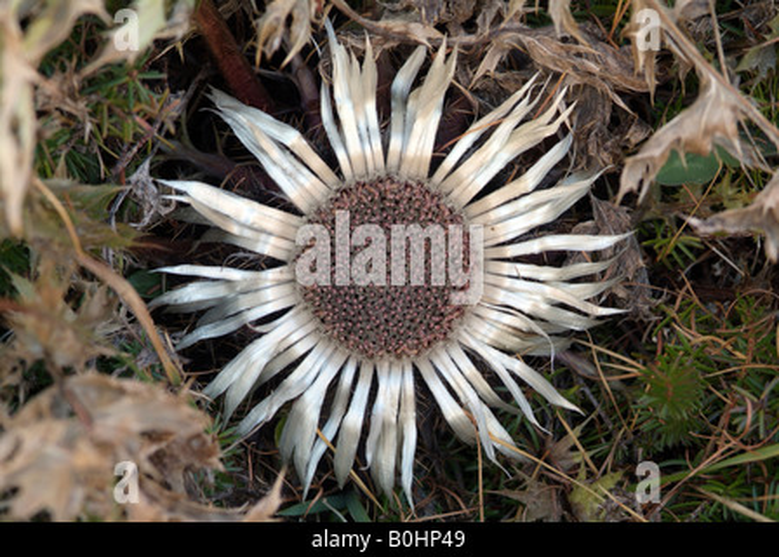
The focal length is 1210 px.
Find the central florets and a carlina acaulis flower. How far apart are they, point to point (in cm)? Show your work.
Central florets: pixel (388, 268), depth: about 23.7 cm
Carlina acaulis flower: pixel (392, 270), depth: about 23.7 cm
Gap in the image plane: about 0.1 cm
Depth gap = 23.7 - 23.7 = 0.0 cm
Distance = sqrt(gap in the image plane^2 + depth gap^2) = sqrt(0.1^2 + 0.0^2) = 0.1 cm
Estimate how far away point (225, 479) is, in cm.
23.6
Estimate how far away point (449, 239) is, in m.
0.240
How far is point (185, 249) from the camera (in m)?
0.244
